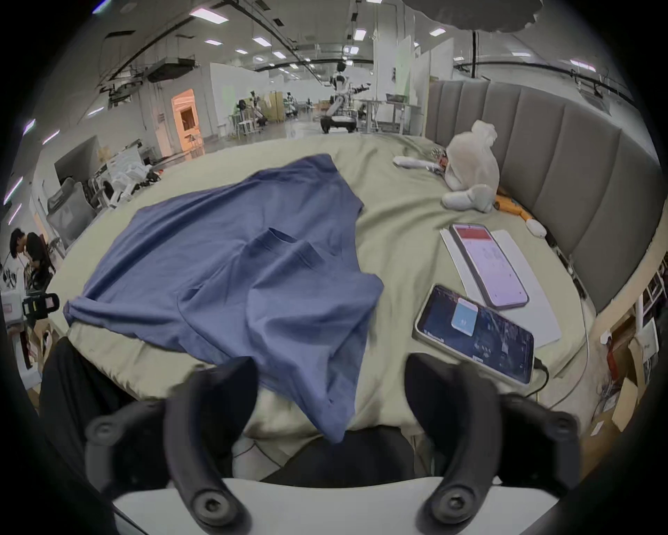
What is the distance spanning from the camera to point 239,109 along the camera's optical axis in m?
4.210

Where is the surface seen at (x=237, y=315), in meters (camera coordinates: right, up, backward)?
(-0.093, -0.045, -0.172)

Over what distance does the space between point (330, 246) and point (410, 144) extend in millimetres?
681

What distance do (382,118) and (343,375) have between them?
17.437 ft

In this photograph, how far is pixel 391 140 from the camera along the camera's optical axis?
722mm

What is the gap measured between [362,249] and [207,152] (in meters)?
5.582

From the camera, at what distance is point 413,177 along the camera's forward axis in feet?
1.421

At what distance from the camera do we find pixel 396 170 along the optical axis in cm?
46.2

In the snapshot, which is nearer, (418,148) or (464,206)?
(464,206)

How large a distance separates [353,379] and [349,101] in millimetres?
4487

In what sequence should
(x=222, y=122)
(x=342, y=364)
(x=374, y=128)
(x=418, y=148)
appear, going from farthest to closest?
(x=222, y=122) → (x=374, y=128) → (x=418, y=148) → (x=342, y=364)

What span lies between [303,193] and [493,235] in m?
0.354

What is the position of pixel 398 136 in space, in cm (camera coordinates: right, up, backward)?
(30.4, 62.7, -77.5)

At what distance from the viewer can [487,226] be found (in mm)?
293

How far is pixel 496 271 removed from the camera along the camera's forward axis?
8.41 inches

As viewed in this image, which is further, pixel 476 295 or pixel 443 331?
pixel 476 295

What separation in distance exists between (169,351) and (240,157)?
770 mm

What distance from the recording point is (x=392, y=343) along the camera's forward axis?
0.547ft

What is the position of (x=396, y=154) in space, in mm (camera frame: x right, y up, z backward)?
(207, 378, -567)

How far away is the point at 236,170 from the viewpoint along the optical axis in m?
0.529

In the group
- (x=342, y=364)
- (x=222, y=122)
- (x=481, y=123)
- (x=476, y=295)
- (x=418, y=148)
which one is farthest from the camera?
(x=222, y=122)

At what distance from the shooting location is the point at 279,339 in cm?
16.9

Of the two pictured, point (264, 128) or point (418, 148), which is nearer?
point (418, 148)
